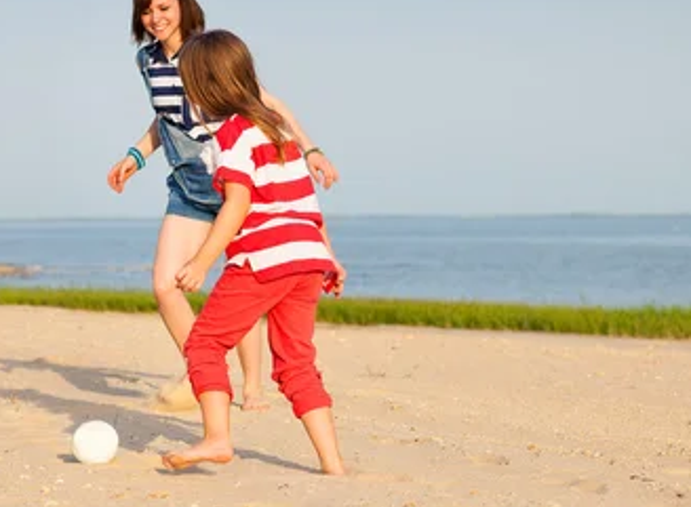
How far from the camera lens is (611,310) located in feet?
50.8

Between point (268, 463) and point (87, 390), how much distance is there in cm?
307

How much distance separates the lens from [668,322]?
1375cm

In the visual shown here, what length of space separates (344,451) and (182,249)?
1336 millimetres

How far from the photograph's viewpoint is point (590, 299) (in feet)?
104

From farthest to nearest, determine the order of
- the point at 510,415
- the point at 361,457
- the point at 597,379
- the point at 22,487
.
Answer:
the point at 597,379
the point at 510,415
the point at 361,457
the point at 22,487

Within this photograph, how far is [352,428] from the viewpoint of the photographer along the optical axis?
6.91 meters

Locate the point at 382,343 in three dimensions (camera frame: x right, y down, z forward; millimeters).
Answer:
(315, 782, 11530)

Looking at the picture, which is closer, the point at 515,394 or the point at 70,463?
the point at 70,463

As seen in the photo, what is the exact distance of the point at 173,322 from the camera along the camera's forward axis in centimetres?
656

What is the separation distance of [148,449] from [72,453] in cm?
50

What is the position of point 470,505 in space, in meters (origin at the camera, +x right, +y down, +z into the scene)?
(0.45, 0.92, 4.91)

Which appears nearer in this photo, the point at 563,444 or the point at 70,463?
the point at 70,463

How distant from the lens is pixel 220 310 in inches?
206

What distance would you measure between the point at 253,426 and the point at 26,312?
898 cm

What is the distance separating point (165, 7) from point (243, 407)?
2.25 meters

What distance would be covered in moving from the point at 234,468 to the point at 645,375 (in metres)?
4.86

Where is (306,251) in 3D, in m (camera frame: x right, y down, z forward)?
(-0.15, -0.01, 5.21)

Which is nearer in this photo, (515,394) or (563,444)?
(563,444)

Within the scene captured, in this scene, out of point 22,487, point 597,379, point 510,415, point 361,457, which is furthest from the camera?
point 597,379

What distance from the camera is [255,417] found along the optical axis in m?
7.02

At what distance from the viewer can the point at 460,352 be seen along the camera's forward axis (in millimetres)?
10862

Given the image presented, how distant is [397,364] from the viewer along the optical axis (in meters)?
10.2
